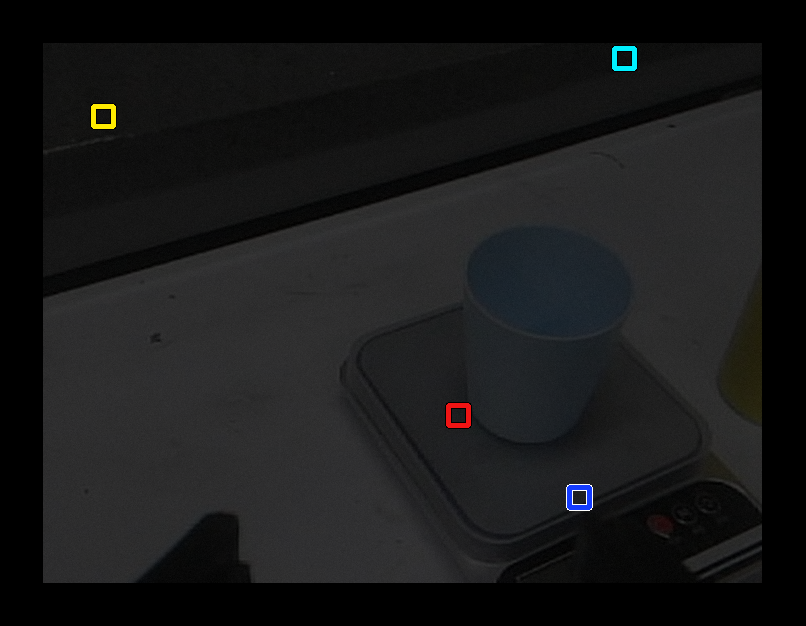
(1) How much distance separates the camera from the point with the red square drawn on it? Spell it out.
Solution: four hundred eighty-six millimetres
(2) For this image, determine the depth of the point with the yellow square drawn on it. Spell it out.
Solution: five hundred fifty-nine millimetres
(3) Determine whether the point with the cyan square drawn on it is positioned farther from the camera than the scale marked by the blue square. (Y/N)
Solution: Y
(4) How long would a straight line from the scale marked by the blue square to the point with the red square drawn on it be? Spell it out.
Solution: seventy-one millimetres
